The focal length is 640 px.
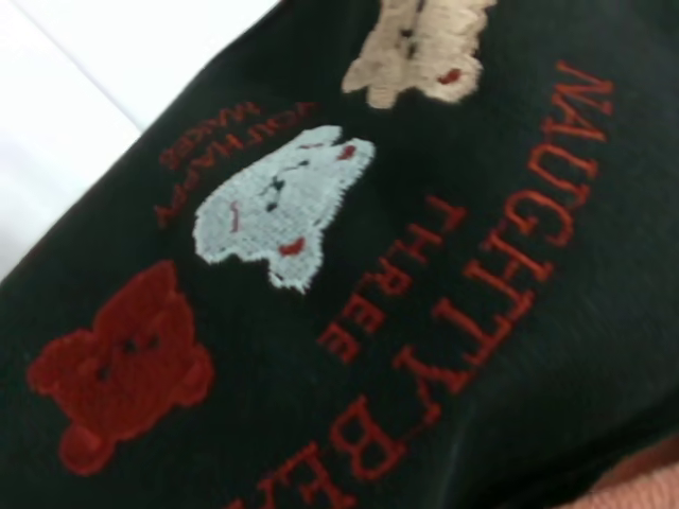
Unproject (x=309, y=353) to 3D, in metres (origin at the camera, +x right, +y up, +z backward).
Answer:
(-0.007, -0.017, -0.112)

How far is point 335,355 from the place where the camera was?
11.0cm

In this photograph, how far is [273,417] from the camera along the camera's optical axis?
0.109 m

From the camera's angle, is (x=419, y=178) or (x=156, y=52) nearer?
(x=419, y=178)

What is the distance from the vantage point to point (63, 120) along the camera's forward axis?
638mm

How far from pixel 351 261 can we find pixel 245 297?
2.2 cm

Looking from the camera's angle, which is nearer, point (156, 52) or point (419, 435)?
point (419, 435)

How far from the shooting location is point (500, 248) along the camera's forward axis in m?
0.109

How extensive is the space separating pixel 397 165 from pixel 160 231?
0.177ft

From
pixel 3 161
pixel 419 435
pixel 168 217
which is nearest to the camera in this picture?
pixel 419 435

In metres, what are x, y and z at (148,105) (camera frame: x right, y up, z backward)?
(-0.226, 0.171, -0.734)

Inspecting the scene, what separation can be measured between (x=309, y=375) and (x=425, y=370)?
2.1 centimetres

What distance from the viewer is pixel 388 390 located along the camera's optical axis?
10.4cm

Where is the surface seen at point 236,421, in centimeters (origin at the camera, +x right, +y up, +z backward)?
(-1.9, -2.9, -11.2)

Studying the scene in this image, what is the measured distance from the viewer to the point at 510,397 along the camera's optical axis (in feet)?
0.320

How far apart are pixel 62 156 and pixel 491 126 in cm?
57.7

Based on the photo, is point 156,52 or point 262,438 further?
point 156,52

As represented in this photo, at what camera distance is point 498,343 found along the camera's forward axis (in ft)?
0.331

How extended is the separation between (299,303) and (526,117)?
5.4cm

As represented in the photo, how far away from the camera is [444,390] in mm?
100

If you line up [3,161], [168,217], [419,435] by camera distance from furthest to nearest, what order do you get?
[3,161] > [168,217] > [419,435]

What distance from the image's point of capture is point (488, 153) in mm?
118

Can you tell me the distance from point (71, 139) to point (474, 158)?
59.6 cm
